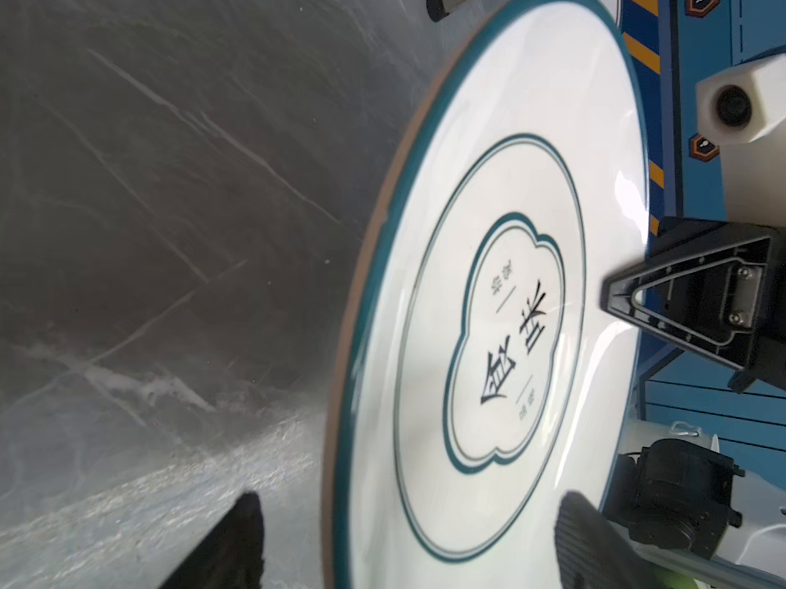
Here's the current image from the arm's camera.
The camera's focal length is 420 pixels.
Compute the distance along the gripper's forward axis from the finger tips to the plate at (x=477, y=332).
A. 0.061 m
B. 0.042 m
B.

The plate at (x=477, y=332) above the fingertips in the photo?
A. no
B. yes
B.

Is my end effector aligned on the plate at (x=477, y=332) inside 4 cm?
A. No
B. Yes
B.

